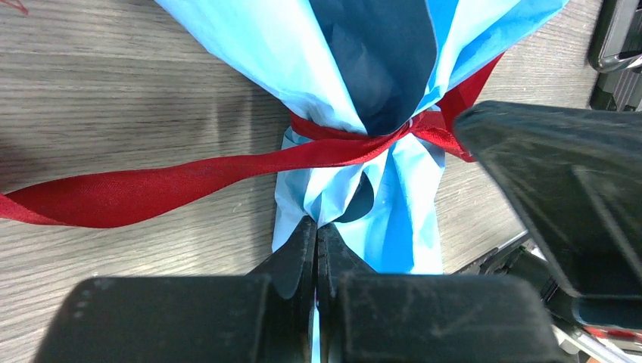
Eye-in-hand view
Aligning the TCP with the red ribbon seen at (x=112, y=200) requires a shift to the left.
